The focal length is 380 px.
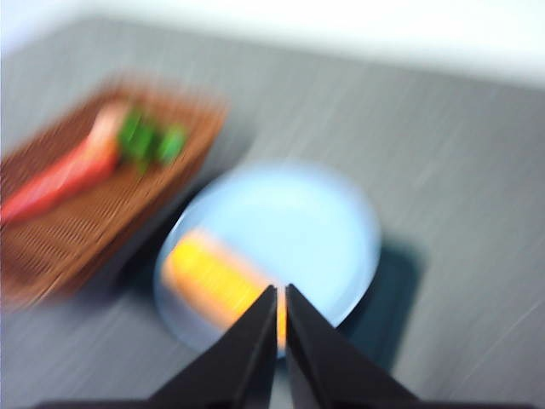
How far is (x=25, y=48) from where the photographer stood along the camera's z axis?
77.1cm

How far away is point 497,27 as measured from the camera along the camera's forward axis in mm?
561

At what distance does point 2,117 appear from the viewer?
1.988ft

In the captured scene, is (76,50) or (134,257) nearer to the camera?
(134,257)

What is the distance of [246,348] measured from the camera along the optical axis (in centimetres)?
8.1

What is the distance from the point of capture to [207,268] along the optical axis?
0.338 metres

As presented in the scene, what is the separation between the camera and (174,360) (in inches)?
12.86

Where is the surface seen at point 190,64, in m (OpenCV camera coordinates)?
(-0.158, -0.247, 0.685)

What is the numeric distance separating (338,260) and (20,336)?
0.302 m

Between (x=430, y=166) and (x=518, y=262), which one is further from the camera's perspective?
(x=430, y=166)

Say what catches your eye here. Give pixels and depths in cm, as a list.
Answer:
- plate (298, 221): 41.6 cm

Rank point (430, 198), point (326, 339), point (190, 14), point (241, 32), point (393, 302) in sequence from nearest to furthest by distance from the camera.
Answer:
1. point (326, 339)
2. point (393, 302)
3. point (430, 198)
4. point (241, 32)
5. point (190, 14)

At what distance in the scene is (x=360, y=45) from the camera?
0.671 m

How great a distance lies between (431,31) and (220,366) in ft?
2.171

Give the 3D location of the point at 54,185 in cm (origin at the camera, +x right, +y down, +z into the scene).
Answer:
(-25.2, -2.0, 43.4)

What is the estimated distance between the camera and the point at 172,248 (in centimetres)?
38.1

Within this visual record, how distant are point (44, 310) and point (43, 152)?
189mm

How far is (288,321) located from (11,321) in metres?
0.372
